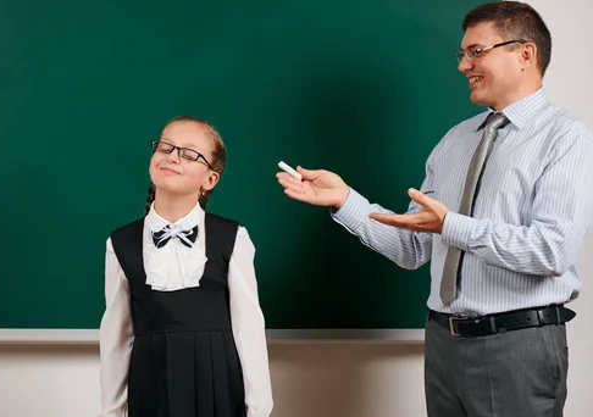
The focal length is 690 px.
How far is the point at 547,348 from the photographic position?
168 cm

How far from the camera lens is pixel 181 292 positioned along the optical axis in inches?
66.5

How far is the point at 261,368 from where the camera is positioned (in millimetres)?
1691

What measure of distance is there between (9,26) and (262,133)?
100 centimetres

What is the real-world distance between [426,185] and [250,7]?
0.93 meters

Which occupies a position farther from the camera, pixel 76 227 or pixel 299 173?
pixel 76 227

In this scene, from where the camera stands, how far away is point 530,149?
1.75 metres

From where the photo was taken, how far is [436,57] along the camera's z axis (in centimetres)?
248

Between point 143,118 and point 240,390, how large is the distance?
1150 mm

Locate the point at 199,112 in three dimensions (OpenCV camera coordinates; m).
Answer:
(-0.35, -0.34, 2.45)

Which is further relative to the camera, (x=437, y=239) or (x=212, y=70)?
(x=212, y=70)

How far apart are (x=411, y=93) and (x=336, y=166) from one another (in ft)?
1.25

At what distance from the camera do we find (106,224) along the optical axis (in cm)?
245

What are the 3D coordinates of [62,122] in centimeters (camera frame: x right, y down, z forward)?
(-84, -31, 244)

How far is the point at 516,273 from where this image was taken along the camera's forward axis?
170 cm

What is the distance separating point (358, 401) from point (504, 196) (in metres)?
1.16

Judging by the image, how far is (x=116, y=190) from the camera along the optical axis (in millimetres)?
2449

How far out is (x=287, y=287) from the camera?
247 centimetres

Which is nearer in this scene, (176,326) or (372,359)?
(176,326)

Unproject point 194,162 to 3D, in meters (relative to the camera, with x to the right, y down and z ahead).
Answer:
(-0.26, -0.11, 1.71)

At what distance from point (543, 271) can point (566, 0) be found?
4.55 feet
